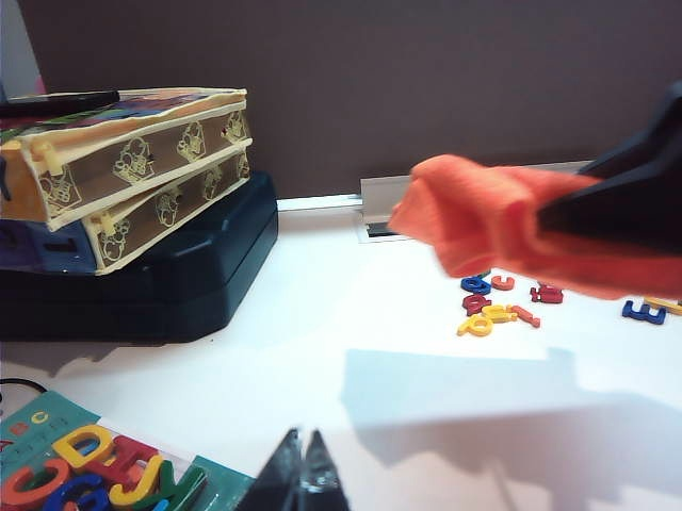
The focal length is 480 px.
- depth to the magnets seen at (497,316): 44 cm
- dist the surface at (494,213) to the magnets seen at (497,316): 24 cm
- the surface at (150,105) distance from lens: 46 cm
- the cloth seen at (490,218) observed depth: 23 cm
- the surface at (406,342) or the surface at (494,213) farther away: the surface at (406,342)
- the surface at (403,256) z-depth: 58 cm
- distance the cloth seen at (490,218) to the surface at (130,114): 34 cm
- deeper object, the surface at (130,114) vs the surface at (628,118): the surface at (628,118)
